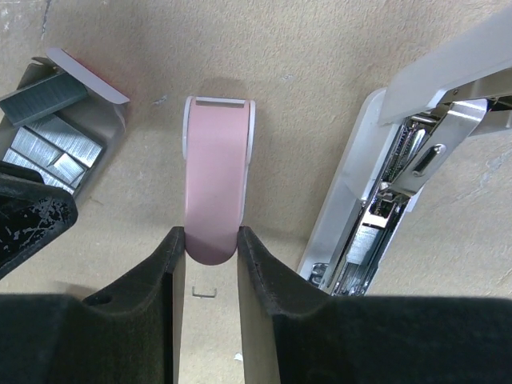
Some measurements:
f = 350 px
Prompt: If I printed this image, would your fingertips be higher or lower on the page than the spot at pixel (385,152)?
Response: Lower

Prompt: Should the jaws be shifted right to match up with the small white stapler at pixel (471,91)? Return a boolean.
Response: True

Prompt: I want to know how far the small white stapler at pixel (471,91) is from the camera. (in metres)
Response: 0.093 meters

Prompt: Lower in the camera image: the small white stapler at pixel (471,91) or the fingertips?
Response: The fingertips

